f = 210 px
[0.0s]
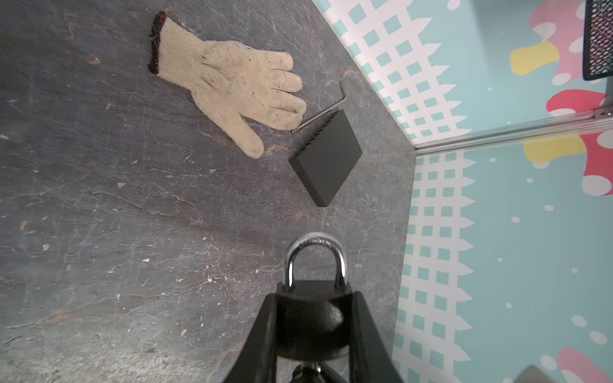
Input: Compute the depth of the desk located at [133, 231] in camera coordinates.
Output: The camera is 22 centimetres from the desk located at [133, 231].
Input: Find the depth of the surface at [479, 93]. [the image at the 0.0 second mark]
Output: Around 54 centimetres.
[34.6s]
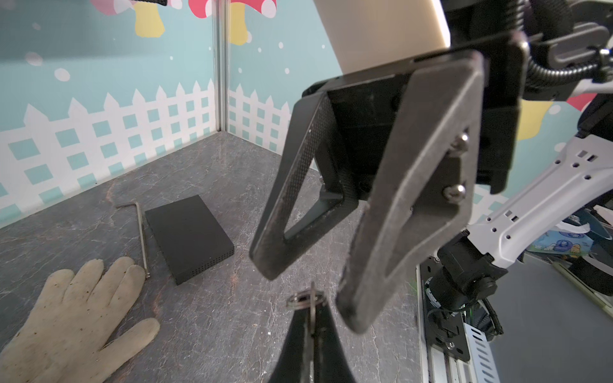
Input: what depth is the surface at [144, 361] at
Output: I'd estimate 27 centimetres.
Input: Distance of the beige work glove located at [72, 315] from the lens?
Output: 28 centimetres, roughly.
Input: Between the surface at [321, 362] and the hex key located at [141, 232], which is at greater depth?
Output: The hex key located at [141, 232] is further.
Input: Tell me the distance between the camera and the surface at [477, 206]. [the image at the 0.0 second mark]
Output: 60 centimetres or so.
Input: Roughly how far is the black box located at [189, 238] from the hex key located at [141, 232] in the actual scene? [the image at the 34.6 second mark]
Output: Roughly 10 centimetres in a straight line.
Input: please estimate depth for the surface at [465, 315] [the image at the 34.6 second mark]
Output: About 41 centimetres.
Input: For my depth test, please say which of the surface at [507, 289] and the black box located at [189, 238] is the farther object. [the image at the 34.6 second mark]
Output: the surface at [507, 289]
